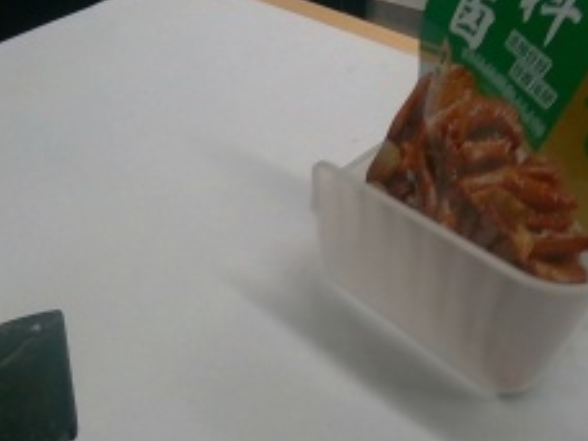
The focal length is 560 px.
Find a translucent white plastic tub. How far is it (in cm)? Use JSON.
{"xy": [491, 315], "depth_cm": 22.0}
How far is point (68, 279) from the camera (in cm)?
32.8
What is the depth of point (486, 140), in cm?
24.6
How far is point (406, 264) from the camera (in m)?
0.241
